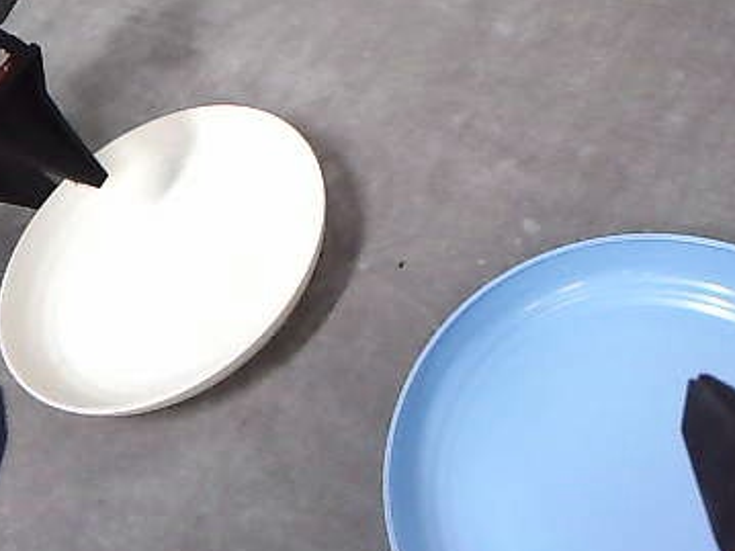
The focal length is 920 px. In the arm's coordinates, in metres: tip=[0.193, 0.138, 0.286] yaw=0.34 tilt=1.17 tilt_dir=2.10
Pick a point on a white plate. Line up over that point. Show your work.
White plate: at (166, 273)
Going straight down, the gripper lands: below the image
Offset right in the image: about -0.210 m
Offset up in the image: about 0.256 m
Image right, in the arm's axes = (cos(yaw), sin(yaw)) = (cos(0.34), sin(0.34)) = (0.943, 0.333)
Image up, in the arm's axes = (-sin(yaw), cos(yaw)) = (-0.333, 0.943)
Move = offset right * image right + offset up * image up = -0.210 * (0.943, 0.333) + 0.256 * (-0.333, 0.943) = (-0.283, 0.171) m
Target = tip + move = (0.193, 0.138) + (-0.283, 0.171) = (-0.090, 0.309) m
Length of the move = sqrt((-0.283)^2 + 0.171^2) = 0.331 m
Lined up before moving (within 0.02 m)? 0.331 >= 0.02, so no
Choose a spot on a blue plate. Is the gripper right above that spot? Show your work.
Blue plate: at (666, 457)
Going straight down, the gripper lands: below the image
Offset right in the image: about 0.026 m
Offset up in the image: about 0.110 m
Image right, in the arm's axes = (cos(yaw), sin(yaw)) = (cos(0.34), sin(0.34)) = (0.943, 0.333)
Image up, in the arm's axes = (-sin(yaw), cos(yaw)) = (-0.333, 0.943)
Move = offset right * image right + offset up * image up = 0.026 * (0.943, 0.333) + 0.110 * (-0.333, 0.943) = (-0.012, 0.112) m
Target = tip + move = (0.193, 0.138) + (-0.012, 0.112) = (0.181, 0.250) m
Length of the move = sqrt((-0.012)^2 + 0.112^2) = 0.113 m
Lined up (within 0.02 m)? 0.113 >= 0.02, so no
